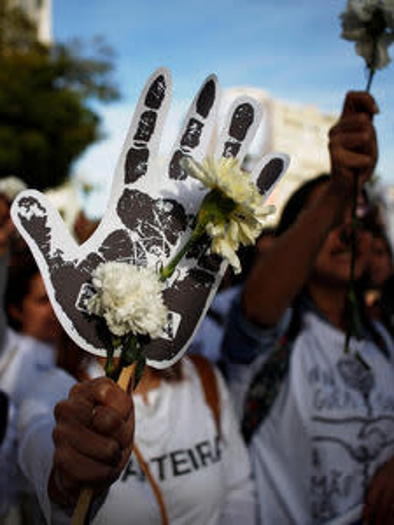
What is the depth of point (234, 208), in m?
1.156
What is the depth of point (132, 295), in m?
1.127
